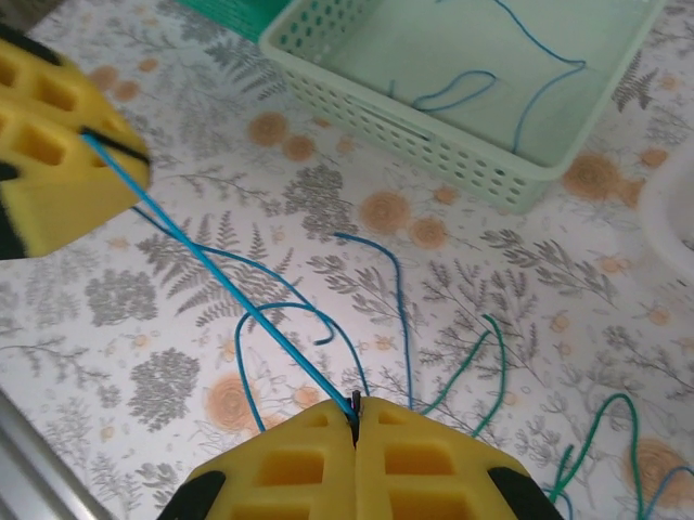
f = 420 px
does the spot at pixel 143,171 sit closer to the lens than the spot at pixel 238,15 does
yes
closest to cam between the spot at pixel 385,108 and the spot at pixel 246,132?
spot at pixel 385,108
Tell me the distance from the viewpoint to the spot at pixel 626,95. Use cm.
37.2
